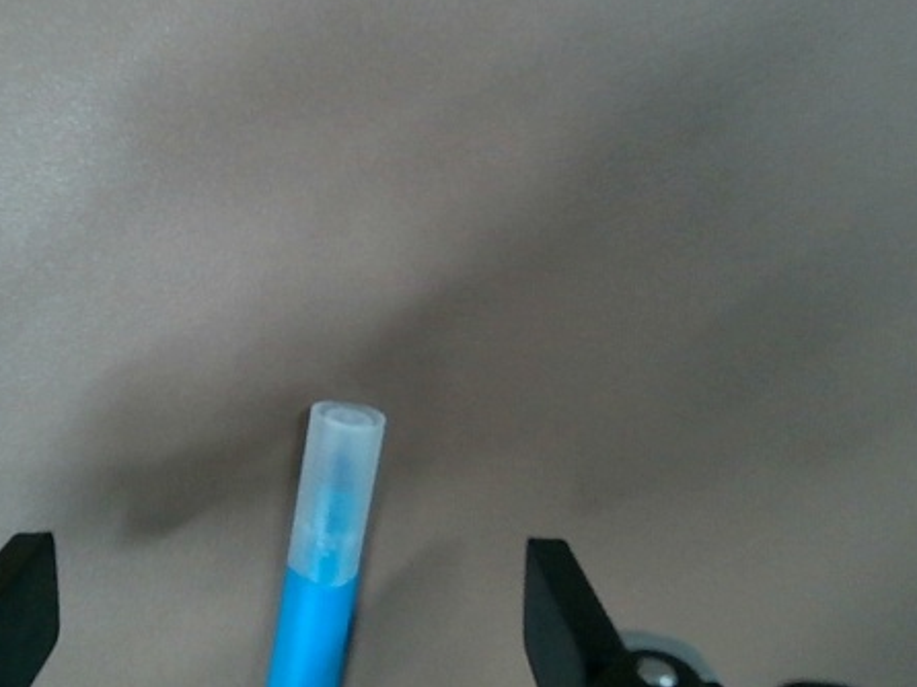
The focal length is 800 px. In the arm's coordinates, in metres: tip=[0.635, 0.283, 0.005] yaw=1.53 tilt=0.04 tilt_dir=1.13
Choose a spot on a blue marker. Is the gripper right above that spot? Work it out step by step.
Blue marker: at (323, 595)
Going straight down, the gripper lands at: (300, 548)
Error right in the image ≈ 0.005 m
Error up in the image ≈ -0.010 m
Image right, in the arm's axes = (cos(yaw), sin(yaw)) = (cos(1.53), sin(1.53)) = (0.041, 0.999)
Image up, in the arm's axes = (-sin(yaw), cos(yaw)) = (-0.999, 0.041)
Move = error right × image right + error up × image up = 0.005 × (0.041, 0.999) + (-0.010) × (-0.999, 0.041) = (0.010, 0.005) m
Goal = tip + move = (0.635, 0.283) + (0.010, 0.005) = (0.645, 0.288) m
Distance to move = √(0.010² + 0.005²) = 0.011 m
Lined up (within 0.02 m)? 0.011 < 0.02, so yes
